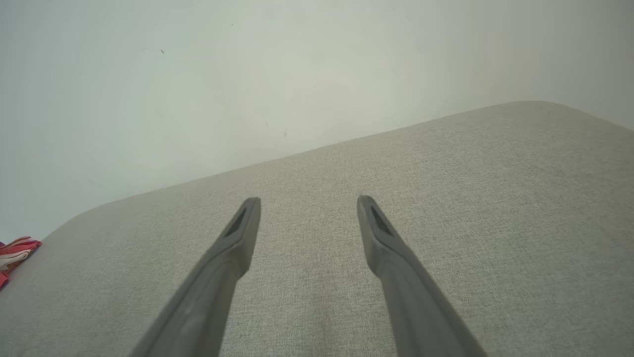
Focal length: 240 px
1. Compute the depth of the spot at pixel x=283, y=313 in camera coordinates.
around 7.7 inches
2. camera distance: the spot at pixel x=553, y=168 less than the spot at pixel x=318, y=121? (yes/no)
yes
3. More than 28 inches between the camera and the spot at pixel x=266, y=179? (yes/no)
no
